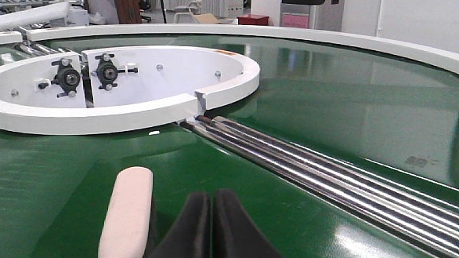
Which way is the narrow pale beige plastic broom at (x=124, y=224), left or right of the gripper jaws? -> left
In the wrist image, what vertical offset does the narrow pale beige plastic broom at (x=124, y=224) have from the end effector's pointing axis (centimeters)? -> down: 12.0
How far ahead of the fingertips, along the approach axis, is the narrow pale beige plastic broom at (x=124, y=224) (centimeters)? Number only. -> 16.3
